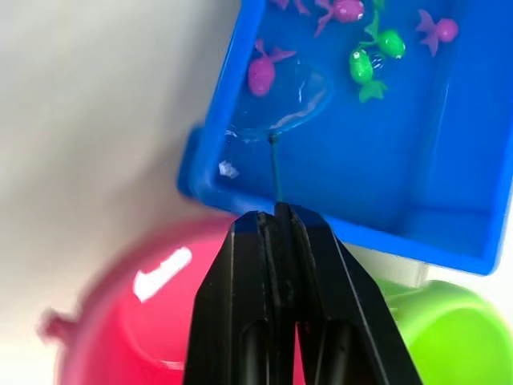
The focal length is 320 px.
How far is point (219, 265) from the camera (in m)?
0.067
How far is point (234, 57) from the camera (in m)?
0.146
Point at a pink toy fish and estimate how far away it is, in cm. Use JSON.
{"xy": [260, 72], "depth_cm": 19.6}
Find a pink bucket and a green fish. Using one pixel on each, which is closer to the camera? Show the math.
Pink bucket: at (127, 337), depth ≈ 17.9 cm
Green fish: at (361, 66), depth ≈ 21.1 cm
Comparison: 17.9 < 21.1
Closer to the camera: pink bucket
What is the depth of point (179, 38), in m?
0.198
